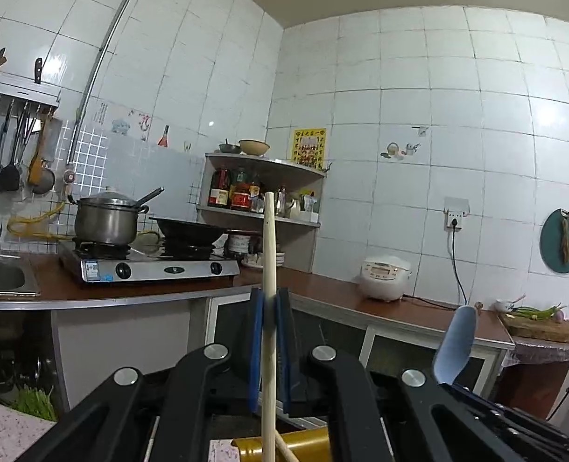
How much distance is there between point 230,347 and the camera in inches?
3.28

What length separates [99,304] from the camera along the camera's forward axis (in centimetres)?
65.3

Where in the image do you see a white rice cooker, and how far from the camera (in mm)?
(385,277), 1205 mm

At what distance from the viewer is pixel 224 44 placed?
159.4cm

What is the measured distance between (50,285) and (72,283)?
0.267 feet

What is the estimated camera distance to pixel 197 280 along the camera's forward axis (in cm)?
109.1

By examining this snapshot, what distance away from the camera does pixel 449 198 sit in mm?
1381

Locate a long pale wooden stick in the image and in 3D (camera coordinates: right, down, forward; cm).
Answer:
(269, 349), at (-0.6, 5.1, 11.6)

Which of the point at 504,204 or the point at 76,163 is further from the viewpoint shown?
the point at 504,204

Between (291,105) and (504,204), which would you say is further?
(291,105)

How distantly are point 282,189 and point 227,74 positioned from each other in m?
0.853

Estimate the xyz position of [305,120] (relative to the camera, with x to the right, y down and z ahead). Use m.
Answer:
(0.149, -0.769, 1.902)

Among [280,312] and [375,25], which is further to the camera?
[375,25]

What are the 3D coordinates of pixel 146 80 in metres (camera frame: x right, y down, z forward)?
(-0.695, -0.774, 1.210)

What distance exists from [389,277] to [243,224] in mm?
961

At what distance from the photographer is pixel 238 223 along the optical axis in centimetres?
177.8

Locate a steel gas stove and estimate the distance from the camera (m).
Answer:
(152, 265), 0.892 m

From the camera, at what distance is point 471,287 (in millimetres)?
1282

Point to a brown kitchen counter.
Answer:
(315, 288)

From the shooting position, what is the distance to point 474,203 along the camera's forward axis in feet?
4.274

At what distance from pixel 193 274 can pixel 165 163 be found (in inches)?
28.09
